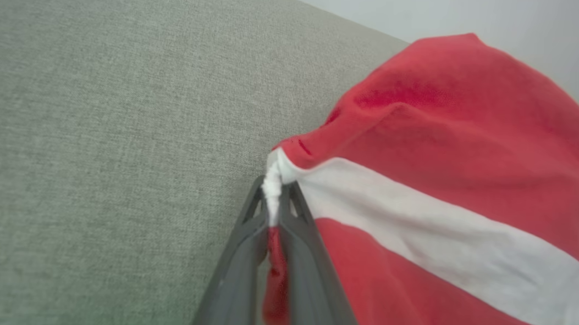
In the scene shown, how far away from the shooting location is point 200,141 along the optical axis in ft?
0.449

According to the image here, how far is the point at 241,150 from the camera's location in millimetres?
145

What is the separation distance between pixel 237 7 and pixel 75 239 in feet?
0.725

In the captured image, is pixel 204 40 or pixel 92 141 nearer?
pixel 92 141

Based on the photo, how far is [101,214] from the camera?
0.101 m

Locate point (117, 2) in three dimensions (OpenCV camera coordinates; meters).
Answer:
(-0.116, -0.110, 0.173)

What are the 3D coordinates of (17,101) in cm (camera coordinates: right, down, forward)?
(-12.4, -2.8, 10.9)

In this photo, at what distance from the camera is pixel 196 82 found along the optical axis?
6.22 inches

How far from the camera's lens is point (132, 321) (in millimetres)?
90

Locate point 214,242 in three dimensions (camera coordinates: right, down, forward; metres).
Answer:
(-0.033, 0.036, 0.115)

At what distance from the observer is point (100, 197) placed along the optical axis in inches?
4.08

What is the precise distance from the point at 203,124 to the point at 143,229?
6.4 cm

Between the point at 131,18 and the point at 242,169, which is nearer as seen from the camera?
the point at 242,169

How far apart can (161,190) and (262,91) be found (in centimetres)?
9.4

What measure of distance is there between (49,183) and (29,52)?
3.11 inches

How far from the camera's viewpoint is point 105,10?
163 mm

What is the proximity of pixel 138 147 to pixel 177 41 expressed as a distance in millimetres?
88

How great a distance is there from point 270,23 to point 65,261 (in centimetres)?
22.9

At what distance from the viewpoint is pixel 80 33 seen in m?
0.144

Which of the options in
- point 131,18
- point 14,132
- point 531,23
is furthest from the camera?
point 531,23

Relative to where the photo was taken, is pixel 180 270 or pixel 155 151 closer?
pixel 180 270

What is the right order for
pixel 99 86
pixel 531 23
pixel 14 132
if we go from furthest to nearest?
pixel 531 23
pixel 99 86
pixel 14 132

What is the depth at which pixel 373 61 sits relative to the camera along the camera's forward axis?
0.277 meters
